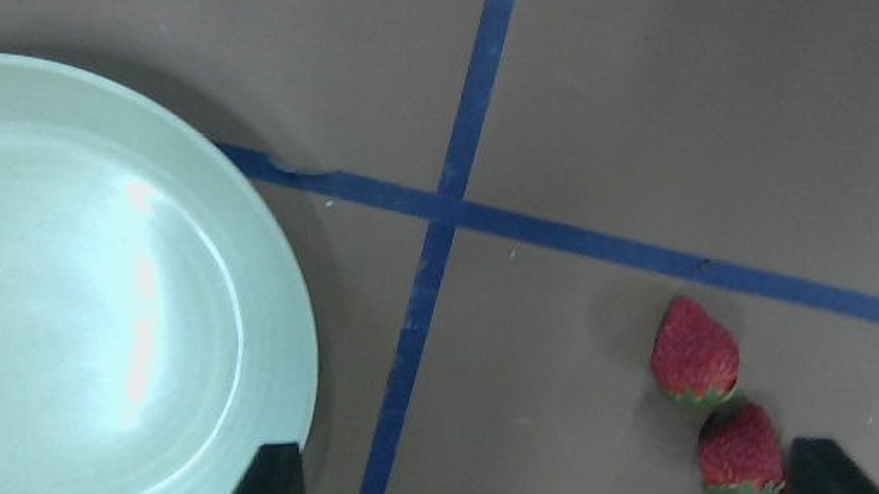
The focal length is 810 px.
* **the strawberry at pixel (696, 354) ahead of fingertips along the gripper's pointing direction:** 4.9 inches
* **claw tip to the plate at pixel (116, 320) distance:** 7.4 inches
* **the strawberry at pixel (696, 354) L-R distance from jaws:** 2.4 inches right
